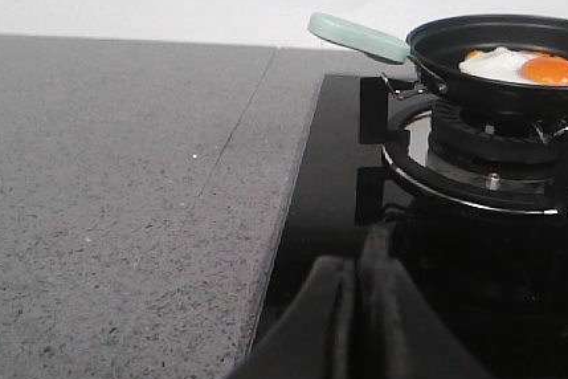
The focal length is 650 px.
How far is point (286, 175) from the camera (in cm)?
45.5
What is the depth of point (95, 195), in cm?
41.8
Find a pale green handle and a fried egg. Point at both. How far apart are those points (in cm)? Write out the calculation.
Pale green handle: pixel (385, 47), depth ~ 37.7 cm
Fried egg: pixel (503, 65), depth ~ 44.5 cm
Gap across the image ~ 8.3 cm
Depth gap = 44.5 - 37.7 = 6.8 cm
Distance = sqrt(gap across the image**2 + depth gap**2) = sqrt(8.3**2 + 6.8**2) = 10.7 cm
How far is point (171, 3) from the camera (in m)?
0.714
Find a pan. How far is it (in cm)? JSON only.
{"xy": [436, 45], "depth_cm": 49.2}
